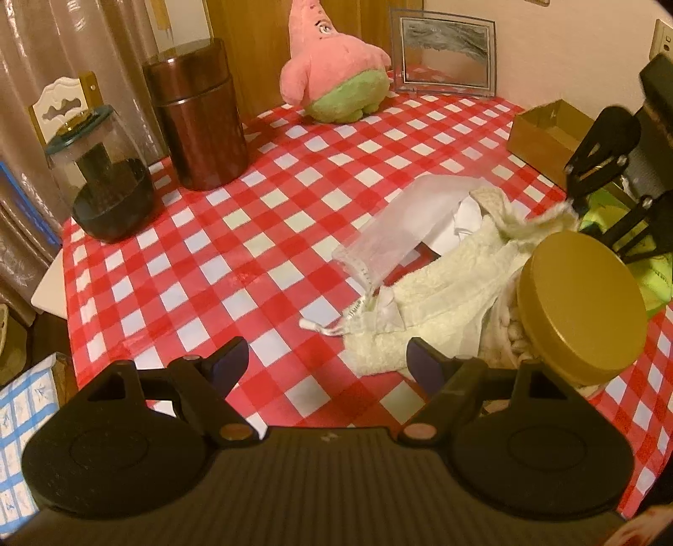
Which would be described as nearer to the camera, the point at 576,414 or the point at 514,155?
the point at 576,414

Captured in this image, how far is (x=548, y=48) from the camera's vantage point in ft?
1.233

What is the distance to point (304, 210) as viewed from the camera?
0.364 meters

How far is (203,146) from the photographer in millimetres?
355

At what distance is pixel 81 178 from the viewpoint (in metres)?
0.285

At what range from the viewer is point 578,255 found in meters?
0.139

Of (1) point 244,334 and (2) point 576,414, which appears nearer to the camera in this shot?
(2) point 576,414

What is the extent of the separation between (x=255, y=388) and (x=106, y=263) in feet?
0.873

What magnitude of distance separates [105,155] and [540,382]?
1.478 ft

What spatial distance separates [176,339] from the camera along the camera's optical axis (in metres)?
0.270

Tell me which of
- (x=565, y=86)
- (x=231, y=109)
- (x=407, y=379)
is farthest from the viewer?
(x=565, y=86)

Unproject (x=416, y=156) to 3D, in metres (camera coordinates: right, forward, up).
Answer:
(0.124, 0.412, 0.155)

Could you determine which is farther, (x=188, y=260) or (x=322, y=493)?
(x=188, y=260)

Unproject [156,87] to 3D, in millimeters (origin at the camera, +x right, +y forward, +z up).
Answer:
(-199, 280, 207)

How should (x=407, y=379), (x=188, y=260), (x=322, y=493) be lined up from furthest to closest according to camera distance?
1. (x=188, y=260)
2. (x=407, y=379)
3. (x=322, y=493)

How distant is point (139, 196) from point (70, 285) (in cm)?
15.7

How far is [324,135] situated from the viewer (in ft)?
1.494

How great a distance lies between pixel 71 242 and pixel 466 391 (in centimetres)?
52.2

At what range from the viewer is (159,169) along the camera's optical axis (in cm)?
44.8

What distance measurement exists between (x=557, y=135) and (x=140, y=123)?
139.8cm

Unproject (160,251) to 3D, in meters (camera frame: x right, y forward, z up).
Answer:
(-0.201, 0.340, 0.017)

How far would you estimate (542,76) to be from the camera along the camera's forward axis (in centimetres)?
42.8

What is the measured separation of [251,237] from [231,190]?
0.097m
